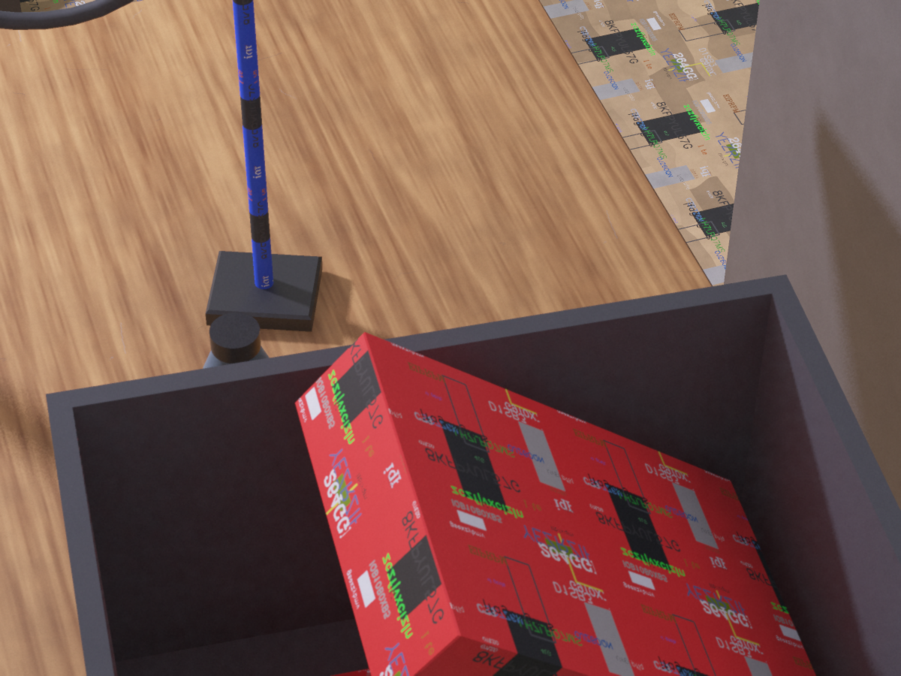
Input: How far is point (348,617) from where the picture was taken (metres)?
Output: 1.33 m
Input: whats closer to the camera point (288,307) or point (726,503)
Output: point (726,503)
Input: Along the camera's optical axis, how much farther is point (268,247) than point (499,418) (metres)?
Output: 0.34 m
